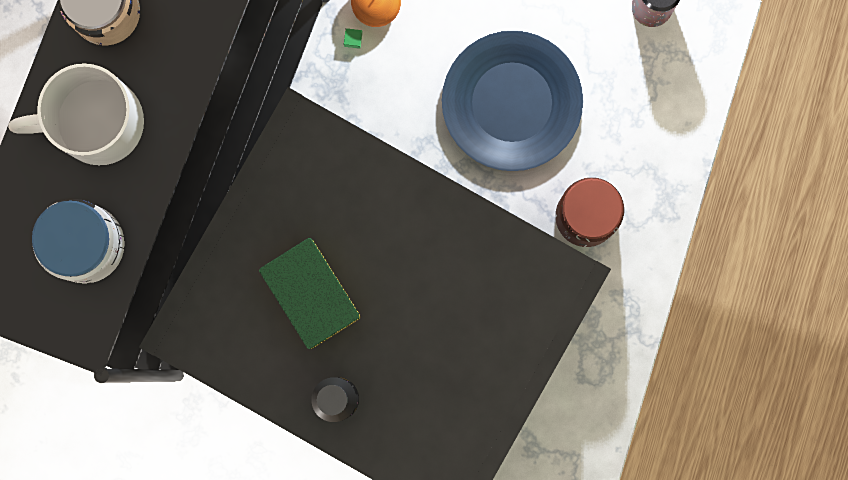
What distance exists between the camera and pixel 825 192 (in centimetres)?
364.0

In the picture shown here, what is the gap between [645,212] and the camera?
2.918 meters

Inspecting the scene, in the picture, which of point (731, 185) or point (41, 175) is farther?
point (731, 185)

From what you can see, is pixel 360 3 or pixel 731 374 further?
pixel 731 374

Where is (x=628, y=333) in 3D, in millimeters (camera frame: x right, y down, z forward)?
(259, 118, 2910)

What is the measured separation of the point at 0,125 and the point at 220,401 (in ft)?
1.481

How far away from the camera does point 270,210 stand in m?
2.403

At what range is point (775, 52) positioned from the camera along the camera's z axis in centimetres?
365.4

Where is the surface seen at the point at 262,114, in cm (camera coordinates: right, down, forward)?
(-20.6, -16.0, 292.3)

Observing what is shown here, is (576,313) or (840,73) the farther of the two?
(840,73)

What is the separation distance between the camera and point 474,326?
7.852ft

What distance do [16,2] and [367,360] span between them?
0.838 m

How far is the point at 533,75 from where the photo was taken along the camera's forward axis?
2.926 m

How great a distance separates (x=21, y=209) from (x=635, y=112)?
0.938m

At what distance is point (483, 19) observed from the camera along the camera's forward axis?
2935 millimetres

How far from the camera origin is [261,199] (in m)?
2.403

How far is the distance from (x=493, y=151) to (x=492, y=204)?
0.518 metres
